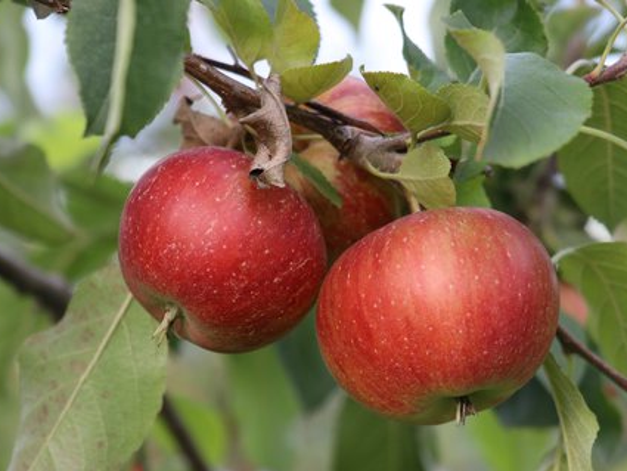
The distance between the camera and the apple cluster comes out to 20.2 inches.
The distance between the camera and the ripe apple located at (438, 313) comes out to 19.6 inches.
The distance between the camera and the green leaf located at (83, 402) comes out to 22.6 inches.
